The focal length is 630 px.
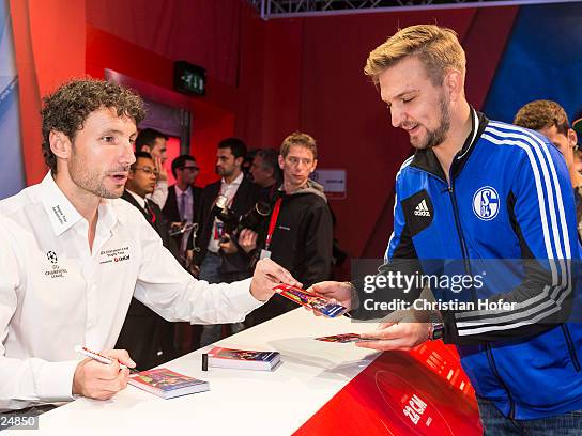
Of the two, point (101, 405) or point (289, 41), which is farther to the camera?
point (289, 41)

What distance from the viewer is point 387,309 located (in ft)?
6.96

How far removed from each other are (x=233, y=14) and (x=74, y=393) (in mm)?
6667

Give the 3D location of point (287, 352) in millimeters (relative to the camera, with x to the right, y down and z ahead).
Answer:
(-13, 464, 2188)

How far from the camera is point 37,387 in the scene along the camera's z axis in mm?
1645

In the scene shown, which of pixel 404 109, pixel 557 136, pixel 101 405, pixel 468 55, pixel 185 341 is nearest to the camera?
pixel 101 405

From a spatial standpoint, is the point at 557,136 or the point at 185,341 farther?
the point at 185,341

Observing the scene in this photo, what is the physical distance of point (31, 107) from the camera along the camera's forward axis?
4.30 m

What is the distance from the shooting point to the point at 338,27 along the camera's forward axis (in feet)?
27.2

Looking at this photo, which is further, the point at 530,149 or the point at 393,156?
the point at 393,156

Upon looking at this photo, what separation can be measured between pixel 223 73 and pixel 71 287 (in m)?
5.91

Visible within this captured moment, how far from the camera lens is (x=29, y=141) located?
4.29 metres

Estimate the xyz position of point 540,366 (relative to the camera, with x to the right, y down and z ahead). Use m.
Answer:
(0.65, 0.38, 1.64)

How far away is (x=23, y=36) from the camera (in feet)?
13.7

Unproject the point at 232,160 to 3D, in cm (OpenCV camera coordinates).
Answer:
(-55, -54, 596)

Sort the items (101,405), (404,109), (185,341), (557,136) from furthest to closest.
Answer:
(185,341) > (557,136) > (404,109) > (101,405)

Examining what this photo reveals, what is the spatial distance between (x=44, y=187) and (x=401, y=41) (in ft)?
4.03

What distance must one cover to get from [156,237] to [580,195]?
7.04ft

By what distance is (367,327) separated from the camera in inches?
98.6

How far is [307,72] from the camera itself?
851 centimetres

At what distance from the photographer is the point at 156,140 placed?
505cm

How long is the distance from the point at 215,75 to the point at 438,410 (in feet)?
19.4

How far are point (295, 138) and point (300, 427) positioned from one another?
10.2 feet
